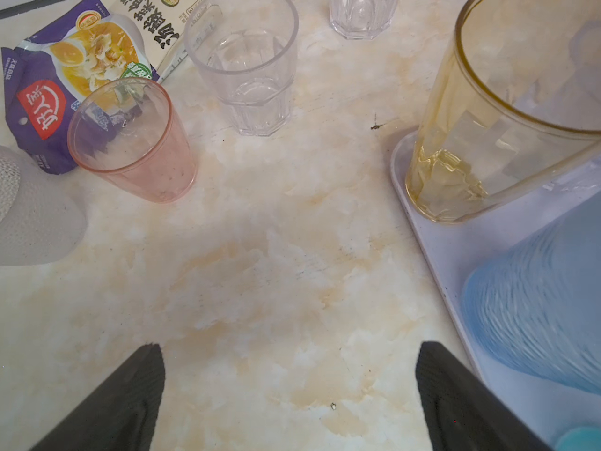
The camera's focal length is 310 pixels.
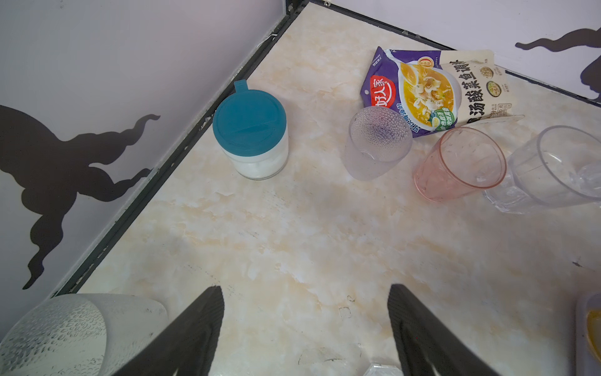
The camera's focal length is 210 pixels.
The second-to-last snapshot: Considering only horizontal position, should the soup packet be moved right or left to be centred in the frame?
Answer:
right
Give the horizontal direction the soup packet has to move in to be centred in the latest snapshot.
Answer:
left
